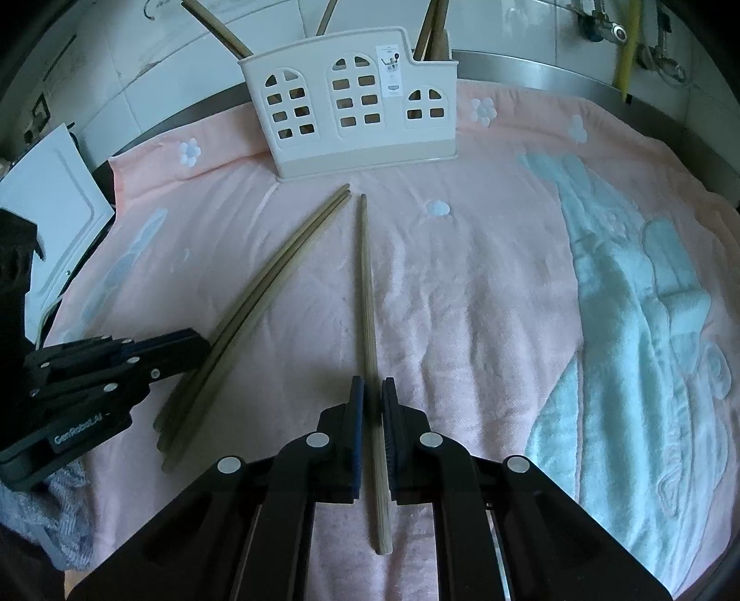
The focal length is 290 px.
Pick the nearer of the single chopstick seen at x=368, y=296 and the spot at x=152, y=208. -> single chopstick seen at x=368, y=296
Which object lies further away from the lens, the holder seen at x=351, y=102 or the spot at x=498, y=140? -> spot at x=498, y=140
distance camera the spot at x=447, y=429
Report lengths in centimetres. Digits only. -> 11.4
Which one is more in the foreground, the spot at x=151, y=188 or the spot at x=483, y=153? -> spot at x=483, y=153
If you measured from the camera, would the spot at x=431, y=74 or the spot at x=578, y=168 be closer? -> spot at x=431, y=74
